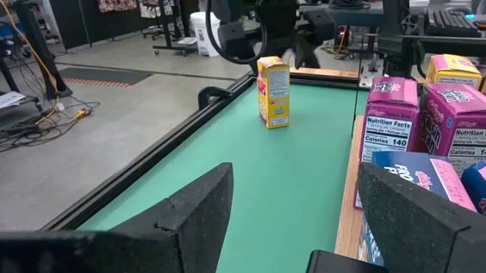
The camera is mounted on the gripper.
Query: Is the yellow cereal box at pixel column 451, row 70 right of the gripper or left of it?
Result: right
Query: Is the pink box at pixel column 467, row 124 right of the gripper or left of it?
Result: right
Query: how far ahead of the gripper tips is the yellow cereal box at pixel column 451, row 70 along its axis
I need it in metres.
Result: 0.188
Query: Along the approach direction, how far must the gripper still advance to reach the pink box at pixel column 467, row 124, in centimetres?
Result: 9.8
